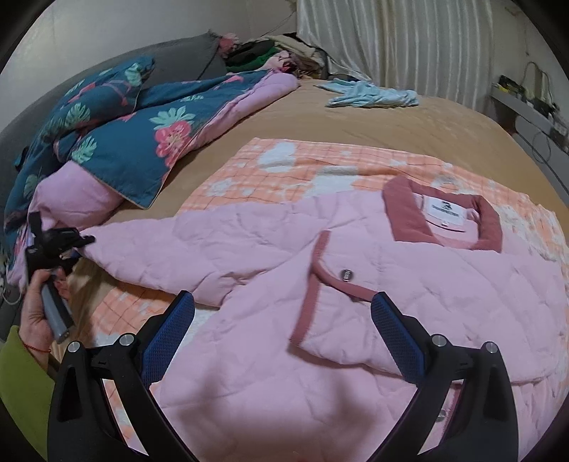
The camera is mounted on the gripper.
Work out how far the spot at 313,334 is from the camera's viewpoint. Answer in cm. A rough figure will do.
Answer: About 17 cm.
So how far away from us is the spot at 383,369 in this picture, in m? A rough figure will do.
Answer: 0.16 m.
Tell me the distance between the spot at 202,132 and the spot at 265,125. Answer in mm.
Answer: Roughly 226 mm in a straight line.
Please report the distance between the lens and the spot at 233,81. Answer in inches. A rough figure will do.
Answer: Depth: 33 in.
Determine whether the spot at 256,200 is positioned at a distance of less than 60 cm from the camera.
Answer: yep
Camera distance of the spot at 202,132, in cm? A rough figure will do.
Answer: Maybe 58 cm.
